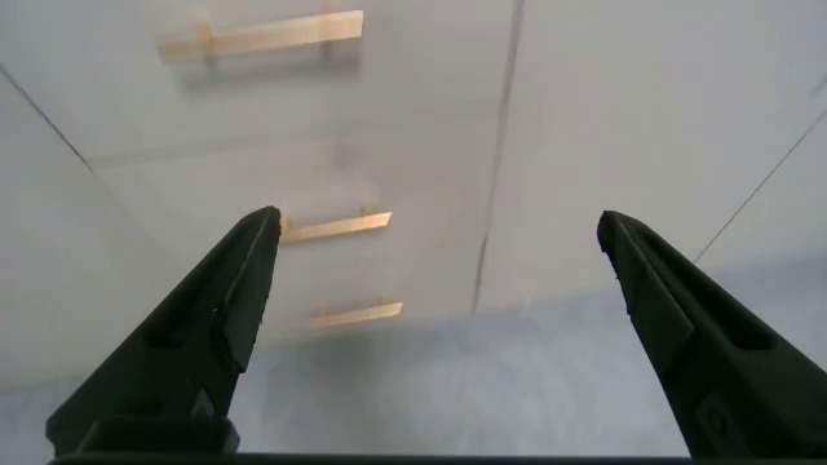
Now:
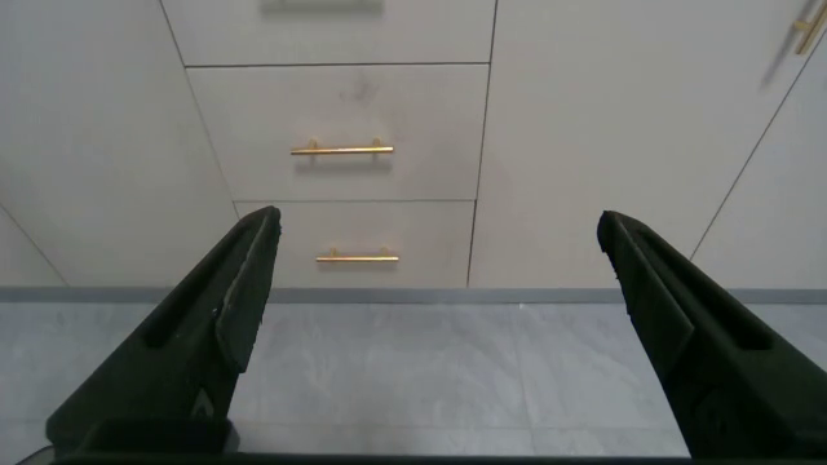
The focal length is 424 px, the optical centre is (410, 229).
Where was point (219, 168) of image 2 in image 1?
[171, 262]
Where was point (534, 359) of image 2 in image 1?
[557, 380]
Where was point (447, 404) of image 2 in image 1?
[477, 447]
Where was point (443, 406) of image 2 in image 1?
[473, 449]
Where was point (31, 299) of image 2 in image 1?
out of view
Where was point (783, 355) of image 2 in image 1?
on the gripper
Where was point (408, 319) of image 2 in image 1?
[418, 356]
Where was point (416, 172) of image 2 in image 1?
[415, 225]
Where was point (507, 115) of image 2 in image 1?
[521, 154]
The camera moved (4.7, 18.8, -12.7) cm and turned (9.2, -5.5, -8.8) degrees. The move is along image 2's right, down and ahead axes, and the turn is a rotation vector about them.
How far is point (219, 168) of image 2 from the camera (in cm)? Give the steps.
Match in image 1: (171, 262)
Lens distortion: small
Corrected for the turn = (171, 262) rotated by (-9.2, 5.5, 8.8) degrees = (211, 295)
Shift in y = 295 − 168 = 127 px
Pixels from centre = 295 − 229 = 66 px
Depth = (focal length × move down − pixels from centre × move ahead) / shift = (424 × 18.8 − 66 × (-12.7)) / 127 = (7971.2 − (-838.2)) / 127 = 8809.4 / 127 = 69.4 cm
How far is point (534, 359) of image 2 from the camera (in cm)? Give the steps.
Match in image 1: (557, 380)
Lens distortion: small
Corrected for the turn = (557, 380) rotated by (-9.2, 5.5, 8.8) degrees = (585, 497)
Shift in y = 497 − 359 = 138 px
Pixels from centre = 497 − 229 = 268 px
Depth = (focal length × move down − pixels from centre × move ahead) / shift = (424 × 18.8 − 268 × (-12.7)) / 138 = (7971.2 − (-3403.6)) / 138 = 11374.8 / 138 = 82.4 cm
